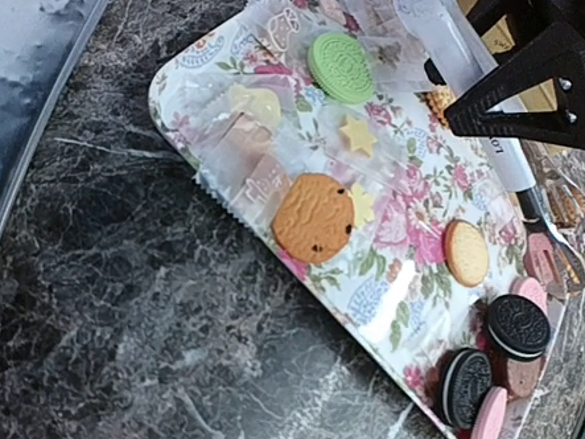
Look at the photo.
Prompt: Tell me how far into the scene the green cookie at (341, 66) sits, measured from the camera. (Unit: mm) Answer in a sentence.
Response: The green cookie at (341, 66) lies at roughly 244 mm from the camera.

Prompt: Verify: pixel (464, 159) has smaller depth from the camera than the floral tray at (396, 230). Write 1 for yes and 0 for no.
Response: 0

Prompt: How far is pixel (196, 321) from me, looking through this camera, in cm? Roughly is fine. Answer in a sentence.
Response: Pixel (196, 321) is at a depth of 18 cm.

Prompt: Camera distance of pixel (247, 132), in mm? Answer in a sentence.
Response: The estimated depth of pixel (247, 132) from the camera is 201 mm.

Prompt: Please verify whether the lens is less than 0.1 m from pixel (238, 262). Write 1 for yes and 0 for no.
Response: 0

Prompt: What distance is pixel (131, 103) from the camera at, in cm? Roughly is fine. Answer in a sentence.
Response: From the lens, pixel (131, 103) is about 19 cm away.

